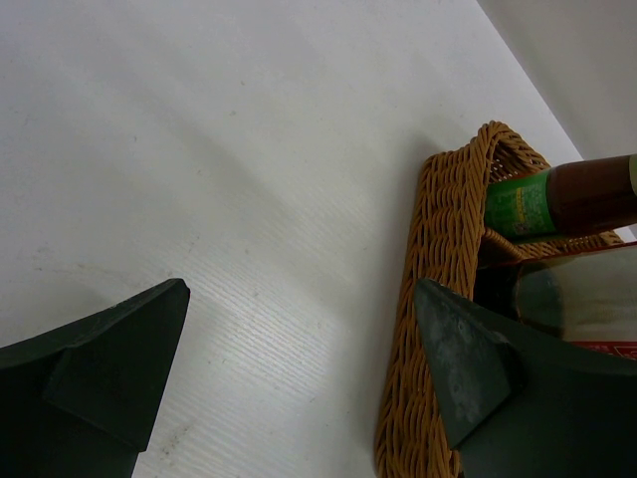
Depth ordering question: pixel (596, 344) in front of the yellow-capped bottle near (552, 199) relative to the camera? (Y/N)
Y

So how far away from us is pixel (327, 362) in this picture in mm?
249

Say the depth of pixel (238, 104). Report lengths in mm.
245

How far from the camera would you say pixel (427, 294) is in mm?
135

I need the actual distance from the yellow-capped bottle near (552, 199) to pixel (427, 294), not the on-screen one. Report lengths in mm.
181

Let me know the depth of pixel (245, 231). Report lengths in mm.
233

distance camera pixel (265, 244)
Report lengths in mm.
239

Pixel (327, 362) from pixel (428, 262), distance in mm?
105

